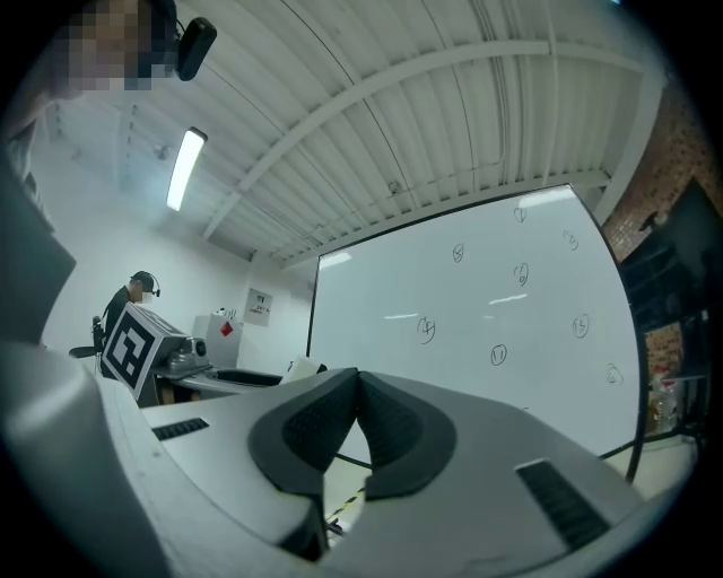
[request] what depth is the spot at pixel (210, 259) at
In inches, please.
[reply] Roughly 80.2 in
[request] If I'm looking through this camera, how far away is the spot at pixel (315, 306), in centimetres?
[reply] Roughly 69.8 cm
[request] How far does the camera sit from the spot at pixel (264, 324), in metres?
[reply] Roughly 2.513 m
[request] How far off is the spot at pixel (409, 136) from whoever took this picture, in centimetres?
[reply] Roughly 108.8 cm
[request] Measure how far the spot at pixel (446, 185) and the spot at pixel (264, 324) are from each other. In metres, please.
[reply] Roughly 3.117 m
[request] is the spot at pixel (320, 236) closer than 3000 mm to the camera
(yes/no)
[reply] Yes
